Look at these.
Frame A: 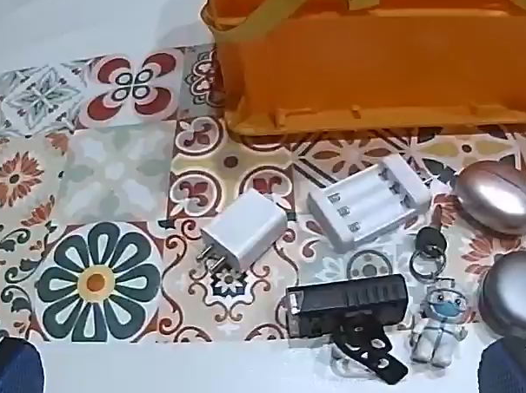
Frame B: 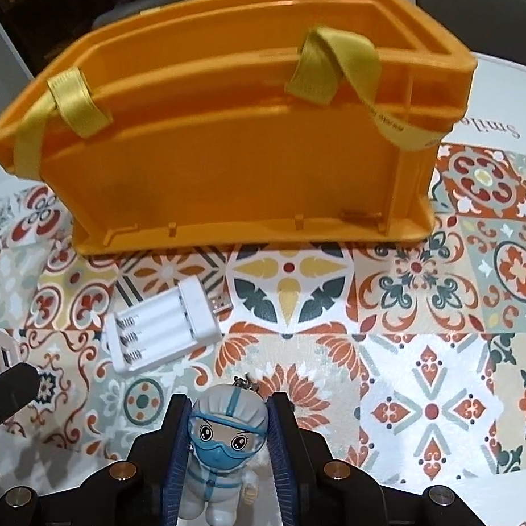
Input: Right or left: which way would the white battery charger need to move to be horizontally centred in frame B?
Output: right
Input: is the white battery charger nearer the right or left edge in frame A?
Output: right
